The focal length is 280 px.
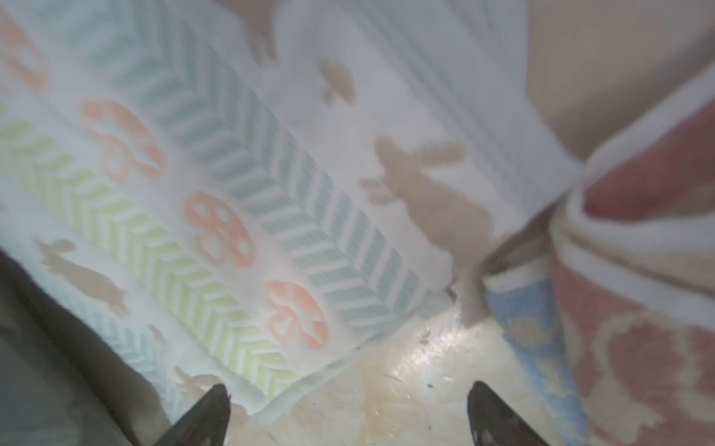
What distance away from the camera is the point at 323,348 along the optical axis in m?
0.114

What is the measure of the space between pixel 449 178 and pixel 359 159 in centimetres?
2.7

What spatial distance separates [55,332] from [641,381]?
1.016ft

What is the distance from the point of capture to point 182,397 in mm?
144

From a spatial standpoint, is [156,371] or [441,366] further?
[156,371]

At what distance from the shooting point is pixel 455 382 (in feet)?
0.390

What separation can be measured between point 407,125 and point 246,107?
0.049m

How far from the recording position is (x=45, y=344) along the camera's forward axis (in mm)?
173

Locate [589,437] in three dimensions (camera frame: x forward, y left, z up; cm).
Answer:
(8.6, -7.0, -6.1)

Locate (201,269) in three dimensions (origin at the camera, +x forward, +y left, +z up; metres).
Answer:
(0.113, 0.065, -0.018)

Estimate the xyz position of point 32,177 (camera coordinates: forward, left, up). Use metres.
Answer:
(0.104, 0.126, 0.017)

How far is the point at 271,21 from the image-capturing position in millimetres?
74

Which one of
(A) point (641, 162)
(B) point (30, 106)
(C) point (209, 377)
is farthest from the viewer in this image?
(C) point (209, 377)

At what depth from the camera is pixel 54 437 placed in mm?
154

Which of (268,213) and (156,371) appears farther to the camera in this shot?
(156,371)

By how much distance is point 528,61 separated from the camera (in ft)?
0.247

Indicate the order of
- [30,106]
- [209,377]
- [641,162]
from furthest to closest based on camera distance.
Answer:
[209,377], [30,106], [641,162]

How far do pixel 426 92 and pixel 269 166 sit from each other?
5.2cm

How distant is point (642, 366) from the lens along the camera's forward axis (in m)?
0.068

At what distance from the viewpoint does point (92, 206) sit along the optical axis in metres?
0.108

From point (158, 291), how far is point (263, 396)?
0.067 metres

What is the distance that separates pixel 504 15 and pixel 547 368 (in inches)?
3.91

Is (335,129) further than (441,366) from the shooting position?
No
